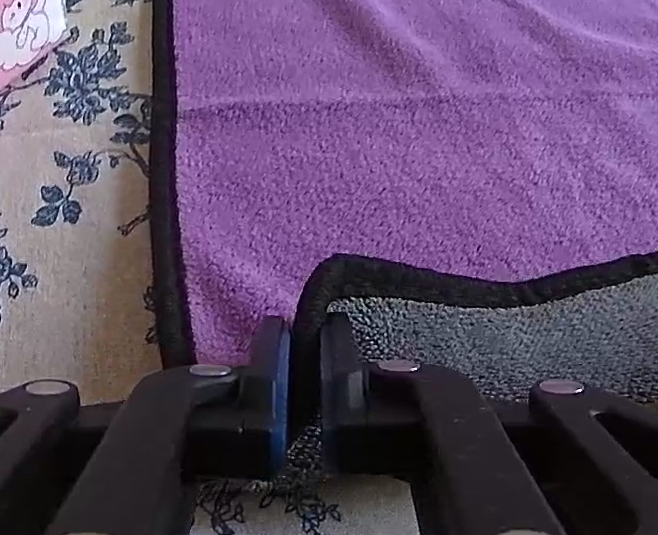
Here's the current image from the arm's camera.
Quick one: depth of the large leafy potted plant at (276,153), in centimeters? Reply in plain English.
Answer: I can't spot any large leafy potted plant.
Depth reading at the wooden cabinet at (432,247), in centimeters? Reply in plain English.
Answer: I can't spot any wooden cabinet.
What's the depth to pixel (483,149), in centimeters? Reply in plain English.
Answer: Its depth is about 25 centimetres.
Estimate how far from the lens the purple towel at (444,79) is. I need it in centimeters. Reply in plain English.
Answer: It's roughly 27 centimetres from the lens.
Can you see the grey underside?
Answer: Yes
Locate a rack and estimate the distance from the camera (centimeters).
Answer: This photo doesn't show any rack.
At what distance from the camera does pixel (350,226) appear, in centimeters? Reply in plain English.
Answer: Roughly 22 centimetres from the viewpoint.
